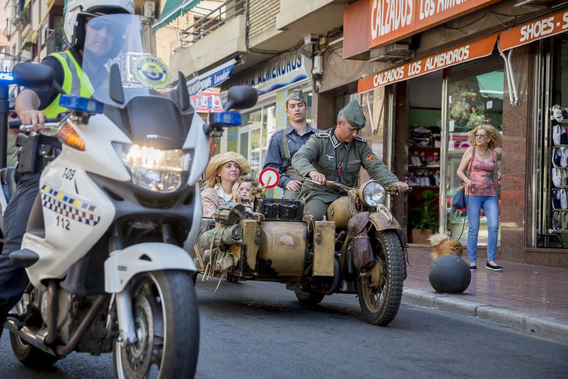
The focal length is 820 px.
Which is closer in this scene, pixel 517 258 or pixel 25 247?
pixel 25 247

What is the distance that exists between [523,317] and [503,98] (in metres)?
6.88

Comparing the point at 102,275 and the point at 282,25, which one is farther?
the point at 282,25

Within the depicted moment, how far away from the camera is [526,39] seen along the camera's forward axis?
1136 centimetres

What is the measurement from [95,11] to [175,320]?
1.74m

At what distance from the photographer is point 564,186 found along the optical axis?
40.3 feet

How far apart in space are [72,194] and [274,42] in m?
17.1

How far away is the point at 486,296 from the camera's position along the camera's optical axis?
843 centimetres

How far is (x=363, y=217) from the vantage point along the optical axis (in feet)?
22.0

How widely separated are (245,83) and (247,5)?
384cm

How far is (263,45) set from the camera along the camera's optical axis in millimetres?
20641

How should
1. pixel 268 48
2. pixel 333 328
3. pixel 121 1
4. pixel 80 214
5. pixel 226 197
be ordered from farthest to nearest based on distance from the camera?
pixel 268 48 → pixel 226 197 → pixel 333 328 → pixel 121 1 → pixel 80 214

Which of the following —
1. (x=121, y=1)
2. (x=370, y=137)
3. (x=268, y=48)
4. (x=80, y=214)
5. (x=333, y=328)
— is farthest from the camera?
(x=268, y=48)

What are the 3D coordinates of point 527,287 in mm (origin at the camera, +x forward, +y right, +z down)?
(9227, 2734, 1104)

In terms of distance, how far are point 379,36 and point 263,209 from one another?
8532 millimetres

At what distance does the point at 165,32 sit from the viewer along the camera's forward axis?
4.86 meters

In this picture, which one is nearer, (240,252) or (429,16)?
(240,252)

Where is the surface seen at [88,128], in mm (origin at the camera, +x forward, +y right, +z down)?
(3422, -815, -256)

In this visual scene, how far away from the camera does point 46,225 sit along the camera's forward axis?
367 cm

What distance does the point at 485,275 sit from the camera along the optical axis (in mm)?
10664

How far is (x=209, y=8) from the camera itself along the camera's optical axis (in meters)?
27.3

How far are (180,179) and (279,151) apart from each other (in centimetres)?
551

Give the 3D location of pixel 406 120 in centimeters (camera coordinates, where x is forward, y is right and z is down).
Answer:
(1684, 251, -142)
